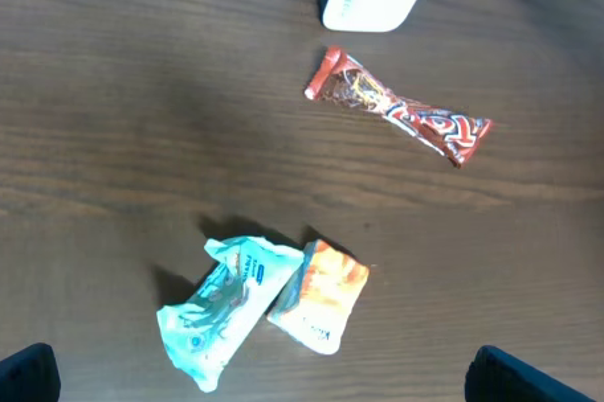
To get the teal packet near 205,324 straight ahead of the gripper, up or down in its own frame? down
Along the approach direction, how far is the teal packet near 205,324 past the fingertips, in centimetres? around 16.3 cm
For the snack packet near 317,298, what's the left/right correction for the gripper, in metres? right: 0.042 m
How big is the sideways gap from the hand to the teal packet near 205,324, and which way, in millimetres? left: 38 mm
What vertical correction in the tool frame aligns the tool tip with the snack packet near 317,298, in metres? down: 0.123 m
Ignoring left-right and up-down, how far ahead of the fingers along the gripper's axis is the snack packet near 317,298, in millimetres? around 191 mm
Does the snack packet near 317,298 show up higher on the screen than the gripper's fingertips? yes
